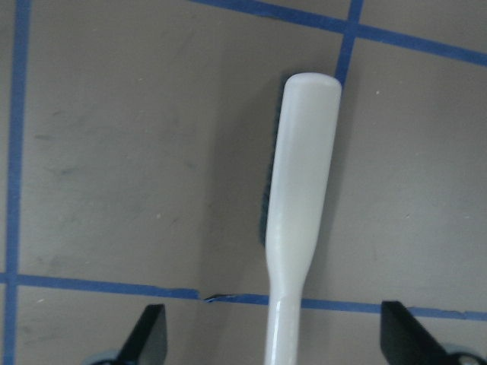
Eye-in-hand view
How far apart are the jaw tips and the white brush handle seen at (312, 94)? 148 mm.
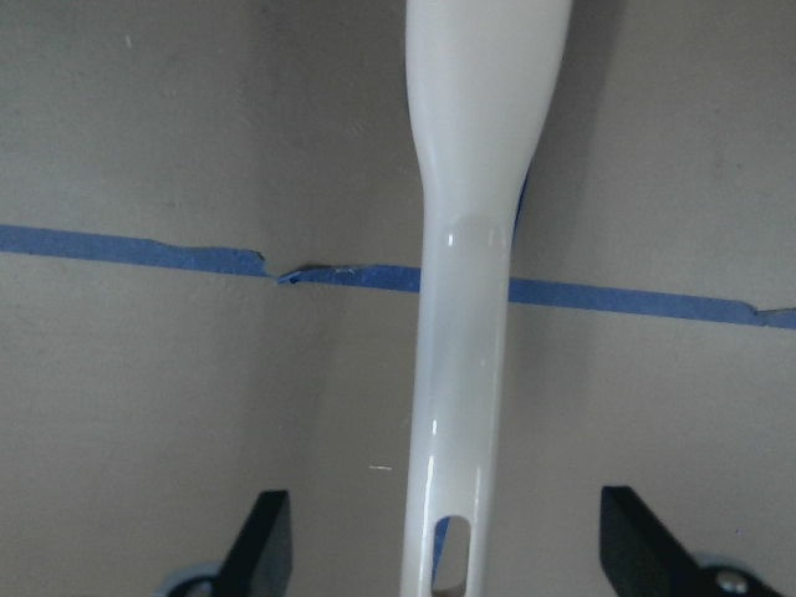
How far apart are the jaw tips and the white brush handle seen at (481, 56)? 119 mm.
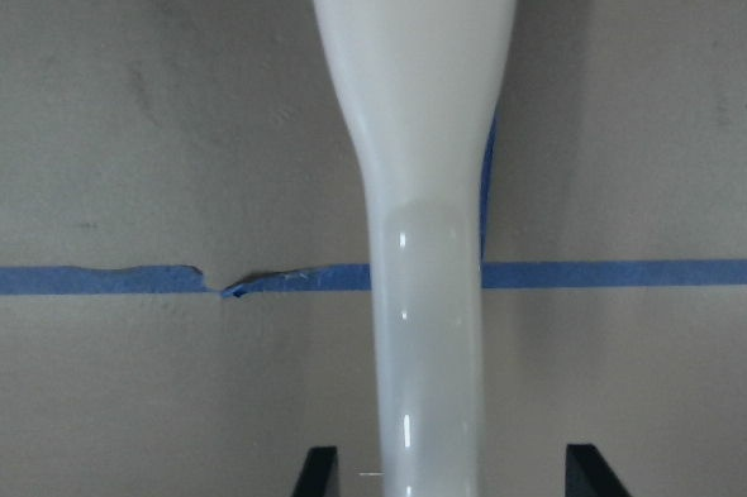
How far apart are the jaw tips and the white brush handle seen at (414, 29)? 115 mm.
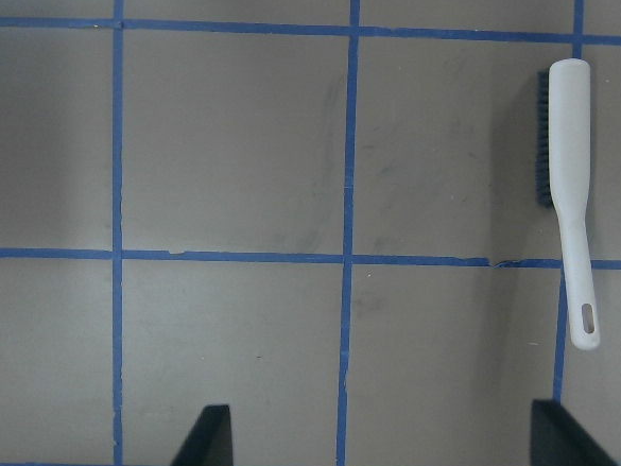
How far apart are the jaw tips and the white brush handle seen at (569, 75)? 441 mm.
